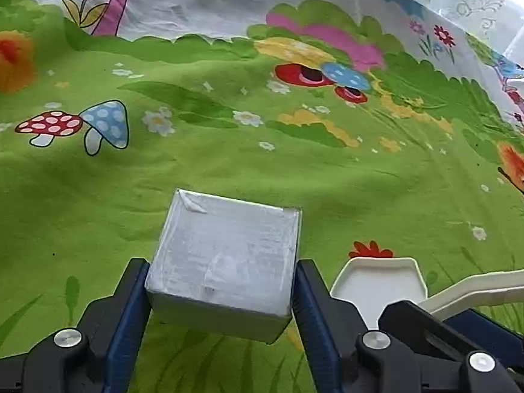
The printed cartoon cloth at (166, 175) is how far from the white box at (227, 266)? 0.092 meters
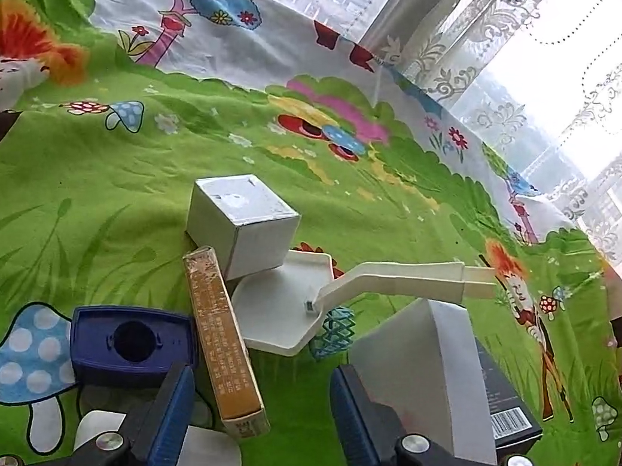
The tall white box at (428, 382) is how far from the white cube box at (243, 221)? 0.111 meters
